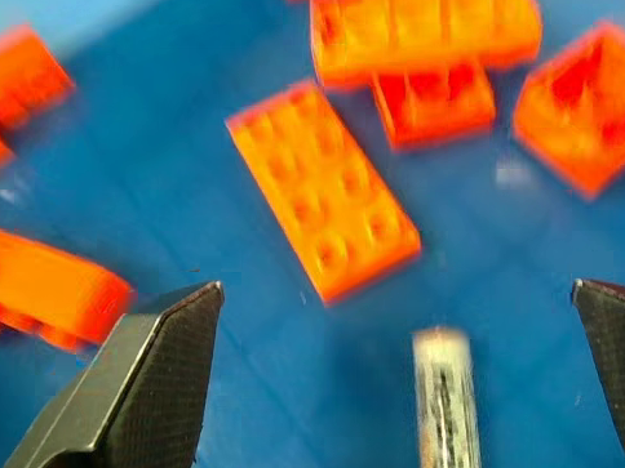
- how much further back is the long brick at (x=326, y=191) compared to the battery at (x=450, y=457)
- By about 2.9 centimetres.
- how much further back is the spot at pixel (x=151, y=130) compared to the spot at pixel (x=69, y=399)
- By about 11.5 centimetres.
- how much further back is the spot at pixel (x=51, y=142) compared to the spot at pixel (x=478, y=440)
- By about 6.1 centimetres.
- how much further back is the spot at pixel (x=100, y=186) compared to the spot at pixel (x=158, y=462)
- By about 10.7 centimetres.
- What's the range from the camera to the spot at pixel (x=531, y=273)?
- That's 14.2 centimetres.
- The spot at pixel (x=69, y=399) to the battery at (x=450, y=457), how far?
- 9.0 centimetres or so.
- How far off is the long brick at (x=326, y=191) from the spot at pixel (x=151, y=130)?
- About 7.2 centimetres, straight-line.
